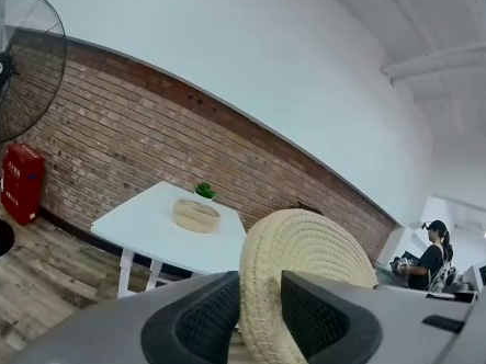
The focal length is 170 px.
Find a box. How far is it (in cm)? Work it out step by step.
Location: (198, 217)
Opposite edges: (173, 210), (217, 223)
Size in the image = √((217 - 173)² + (223 - 210)²) = 46 px
Actual size ≈ 19.5 cm
Depth = focal length × actual size / size in the image = 170 × 19.5 / 46 = 72.1 cm
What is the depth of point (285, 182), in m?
1.419
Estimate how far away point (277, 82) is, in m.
1.073
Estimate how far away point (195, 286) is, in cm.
8.4
